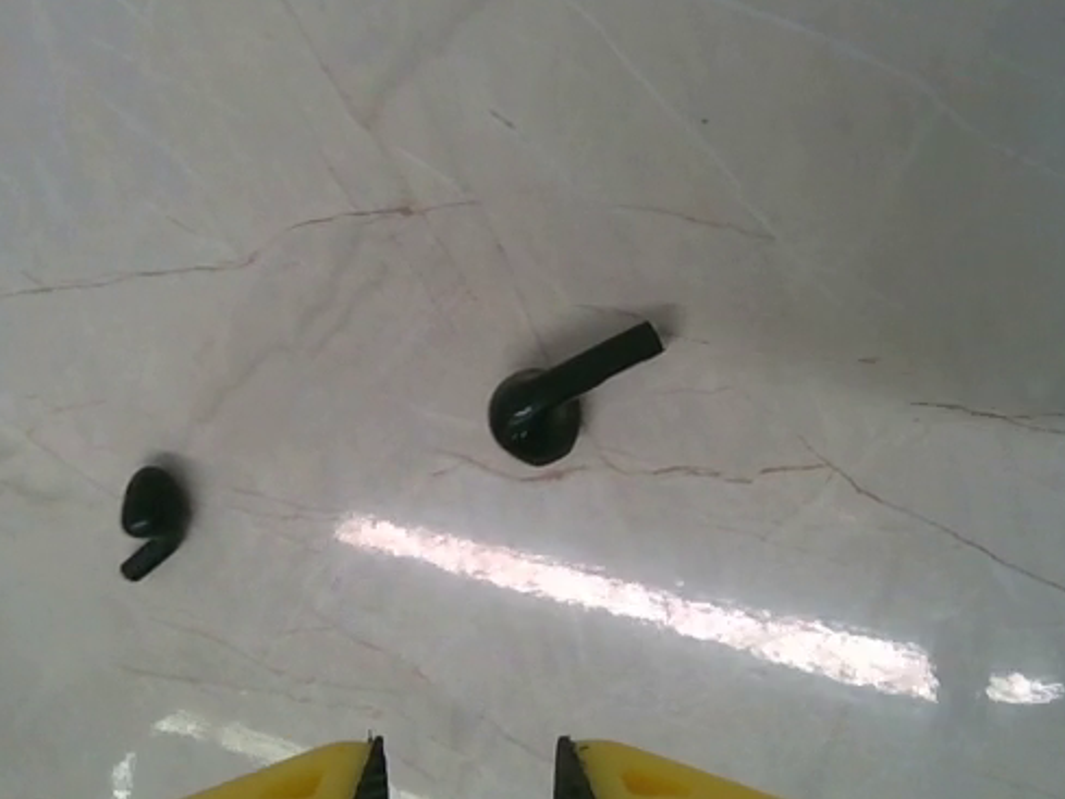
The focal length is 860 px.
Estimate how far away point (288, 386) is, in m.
0.174
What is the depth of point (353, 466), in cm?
17.3
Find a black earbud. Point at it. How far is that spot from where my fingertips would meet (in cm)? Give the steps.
Where the fingertips would meet: at (469, 785), depth ≈ 9.3 cm
Black earbud: at (153, 501), depth ≈ 18.9 cm
Ahead = object depth − fingertip depth = 18.9 − 9.3 = 9.6 cm
Right of the fingertips ≈ -6.8 cm
Down from the fingertips ≈ -2.6 cm
Distance = √(ahead² + right² + down²) = √(9.6² + (-6.8)² + (-2.6)²) = 12.0 cm
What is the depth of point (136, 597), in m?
0.214
